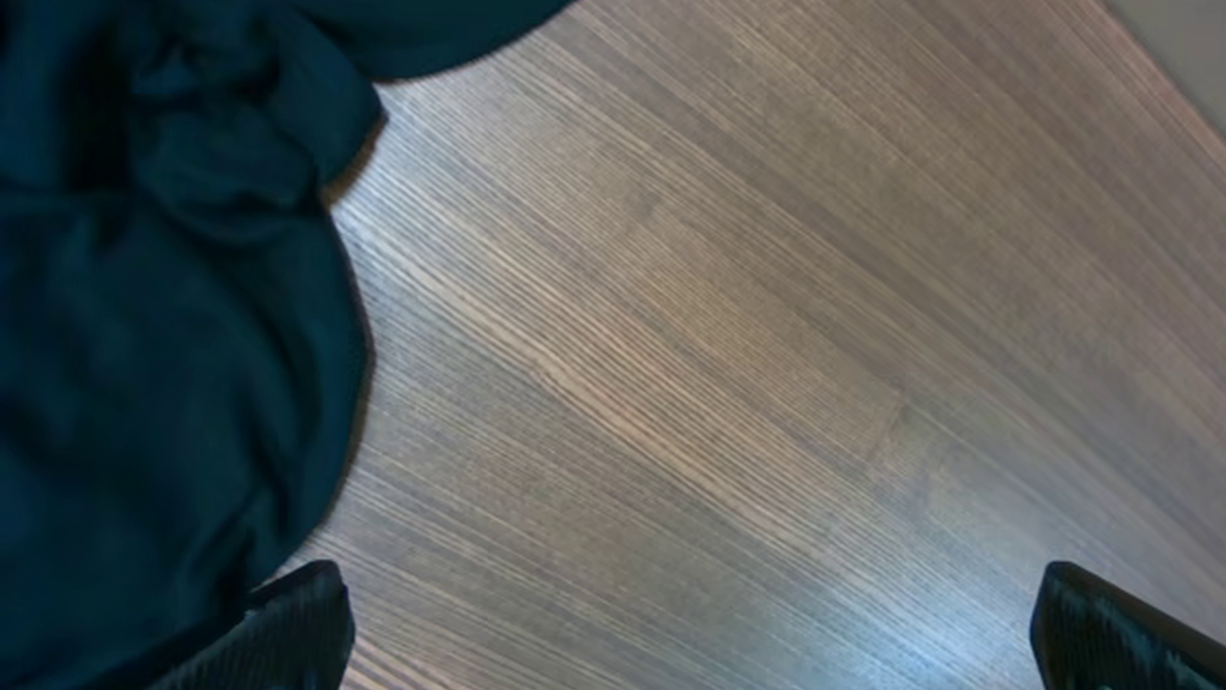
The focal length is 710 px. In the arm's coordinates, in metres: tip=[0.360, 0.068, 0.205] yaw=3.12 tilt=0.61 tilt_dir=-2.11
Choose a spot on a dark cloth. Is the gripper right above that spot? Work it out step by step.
Dark cloth: pixel (190, 62)
Going straight down, the gripper lands at: (526, 458)
Offset right in the image ≈ -0.121 m
Offset up in the image ≈ 0.141 m
Image right, in the arm's axes = (cos(yaw), sin(yaw)) = (cos(3.12), sin(3.12)) = (-1.000, 0.022)
Image up, in the arm's axes = (-sin(yaw), cos(yaw)) = (-0.022, -1.000)
Move = offset right * image right + offset up * image up = -0.121 * (-1.000, 0.022) + 0.141 * (-0.022, -1.000) = (0.118, -0.144) m
New position = tip + move = (0.360, 0.068) + (0.118, -0.144) = (0.478, -0.076) m
Length of the move = sqrt(0.118^2 + (-0.144)^2) = 0.186 m
Lined up (within 0.02 m)? 0.186 >= 0.02, so no
